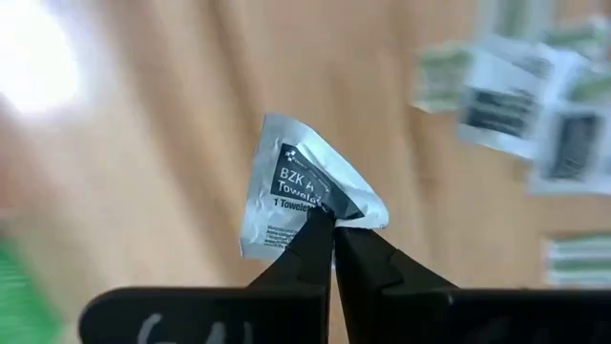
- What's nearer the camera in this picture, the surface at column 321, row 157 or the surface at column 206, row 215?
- Going with the surface at column 321, row 157.
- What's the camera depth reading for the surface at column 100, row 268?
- 0.279 metres.
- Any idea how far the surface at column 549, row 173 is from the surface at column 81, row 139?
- I get 0.311 metres.
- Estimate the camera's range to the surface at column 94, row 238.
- Around 0.267 metres.
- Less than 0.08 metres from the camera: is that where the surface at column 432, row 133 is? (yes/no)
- No.
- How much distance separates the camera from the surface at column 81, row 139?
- It's 0.232 metres away.
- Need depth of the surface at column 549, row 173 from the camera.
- The depth is 0.167 metres.
